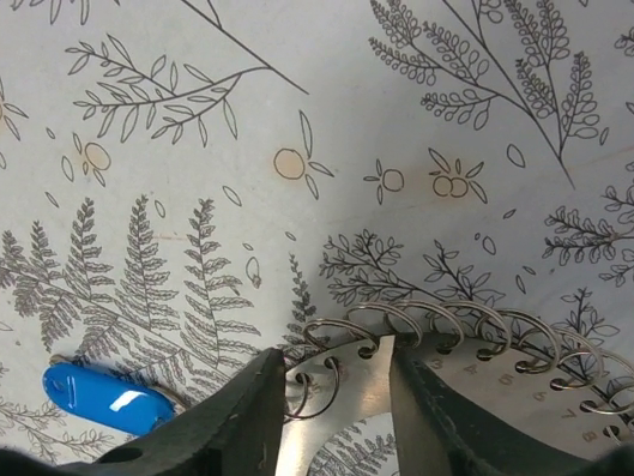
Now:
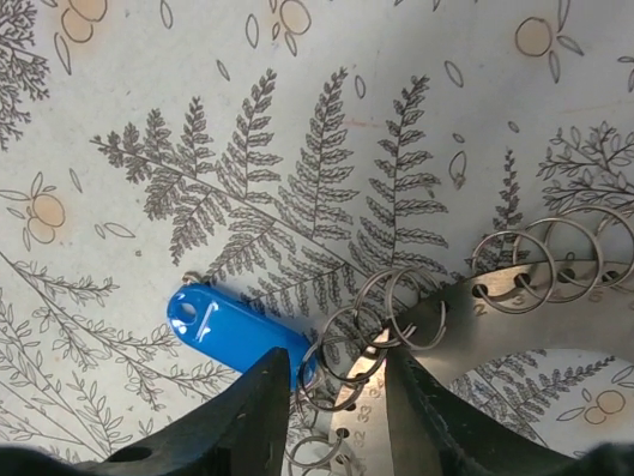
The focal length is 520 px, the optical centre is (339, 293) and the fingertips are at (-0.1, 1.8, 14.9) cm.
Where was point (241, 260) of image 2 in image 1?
[99, 348]
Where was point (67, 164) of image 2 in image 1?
out of view
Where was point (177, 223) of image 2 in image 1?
[43, 319]
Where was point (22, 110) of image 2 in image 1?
out of view
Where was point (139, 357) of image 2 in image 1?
[36, 426]
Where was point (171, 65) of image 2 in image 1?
[12, 196]
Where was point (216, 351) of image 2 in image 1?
[97, 418]
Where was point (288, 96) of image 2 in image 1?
[106, 218]
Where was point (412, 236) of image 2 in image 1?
[230, 327]
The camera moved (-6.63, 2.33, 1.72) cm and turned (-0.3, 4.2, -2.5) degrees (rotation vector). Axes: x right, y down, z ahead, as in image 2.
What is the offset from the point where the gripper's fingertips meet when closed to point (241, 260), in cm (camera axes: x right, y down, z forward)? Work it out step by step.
Match in image 1: (99, 348)
Lens distortion: small
With the camera's turn undone = (99, 348) rotated by (0.3, -4.2, 2.5) degrees = (49, 336)
Parallax in x = 49 − 241 = -192 px
Pixels from centre = 49 − 339 = -290 px
Depth = (focal length × move right − pixels from centre × move ahead) ÷ parallax = (520 × (-6.63) − (-290) × 1.72) ÷ (-192) = (-3447.6 − (-498.8)) ÷ (-192) = -2948.8 ÷ (-192) = 15.4 cm
Right of the camera = (x − centre x) × depth ÷ focal length = (241 − 339) × 15.4 ÷ 520 = -2.9 cm
Down from the camera = (y − centre y) × depth ÷ focal length = (260 − 293) × 15.4 ÷ 520 = -1.0 cm
Offset = (right, down, depth) − fingertips = (-2.9, -1.0, 15.4) − (-0.1, 1.8, 14.9) = (-2.8, -2.8, 0.5) cm
Between the fingers? no
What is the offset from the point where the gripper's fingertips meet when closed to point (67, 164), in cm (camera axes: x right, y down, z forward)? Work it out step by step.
Match in image 1: out of view, so can't triangulate
Estimated depth ≈ 14.6 cm
Right of the camera = (x − centre x) × depth ÷ focal length = (67 − 339) × 14.6 ÷ 520 = -7.6 cm
Down from the camera = (y − centre y) × depth ÷ focal length = (164 − 293) × 14.6 ÷ 520 = -3.6 cm
Offset = (right, down, depth) − fingertips = (-7.6, -3.6, 14.6) − (-0.1, 1.8, 14.9) = (-7.5, -5.4, -0.3) cm
Between the fingers? no
